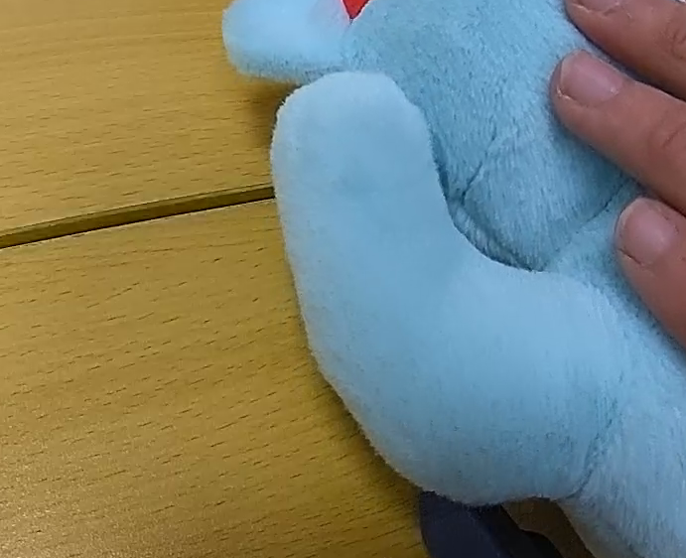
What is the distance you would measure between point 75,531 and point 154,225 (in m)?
0.072

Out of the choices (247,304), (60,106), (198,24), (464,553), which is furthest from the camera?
(198,24)

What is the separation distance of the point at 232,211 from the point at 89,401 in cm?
5.9

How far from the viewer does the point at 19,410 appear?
0.331 ft

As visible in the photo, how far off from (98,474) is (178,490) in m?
0.015

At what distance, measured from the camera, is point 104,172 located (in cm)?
14.2

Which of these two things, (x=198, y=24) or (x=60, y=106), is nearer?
(x=60, y=106)

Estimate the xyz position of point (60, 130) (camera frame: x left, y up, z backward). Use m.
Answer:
(0.075, 0.041, -0.148)

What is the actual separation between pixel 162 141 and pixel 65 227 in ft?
0.125

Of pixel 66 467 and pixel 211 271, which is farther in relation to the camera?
pixel 211 271

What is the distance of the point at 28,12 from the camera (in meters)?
0.182

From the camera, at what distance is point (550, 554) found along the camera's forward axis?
0.081 m

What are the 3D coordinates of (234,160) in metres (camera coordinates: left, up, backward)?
(0.028, 0.031, -0.155)

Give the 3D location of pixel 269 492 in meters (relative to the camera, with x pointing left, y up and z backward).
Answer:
(0.012, -0.039, -0.106)

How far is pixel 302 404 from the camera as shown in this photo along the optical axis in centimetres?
11.9

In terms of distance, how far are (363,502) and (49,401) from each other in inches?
2.49

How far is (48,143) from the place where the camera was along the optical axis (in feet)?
0.473

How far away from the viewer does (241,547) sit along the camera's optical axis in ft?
0.324

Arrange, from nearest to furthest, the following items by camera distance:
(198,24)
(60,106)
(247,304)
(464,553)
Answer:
1. (464,553)
2. (247,304)
3. (60,106)
4. (198,24)

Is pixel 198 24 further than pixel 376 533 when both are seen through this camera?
Yes

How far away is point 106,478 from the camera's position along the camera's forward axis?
0.099 meters

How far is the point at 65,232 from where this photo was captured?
12.8 centimetres

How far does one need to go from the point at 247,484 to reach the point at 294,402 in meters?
0.020
